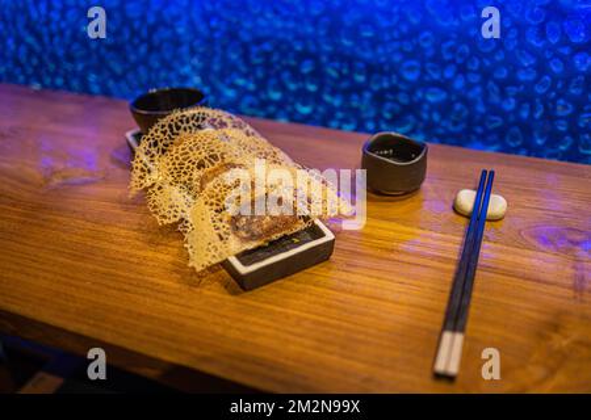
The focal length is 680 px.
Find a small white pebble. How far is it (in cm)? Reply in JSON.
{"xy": [469, 202], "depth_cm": 66.0}
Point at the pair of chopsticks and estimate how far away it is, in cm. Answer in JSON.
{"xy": [462, 284], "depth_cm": 57.2}
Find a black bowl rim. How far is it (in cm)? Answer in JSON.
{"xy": [163, 89], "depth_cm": 77.5}
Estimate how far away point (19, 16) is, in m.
0.95
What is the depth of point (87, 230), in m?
0.66
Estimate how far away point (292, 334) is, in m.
0.55
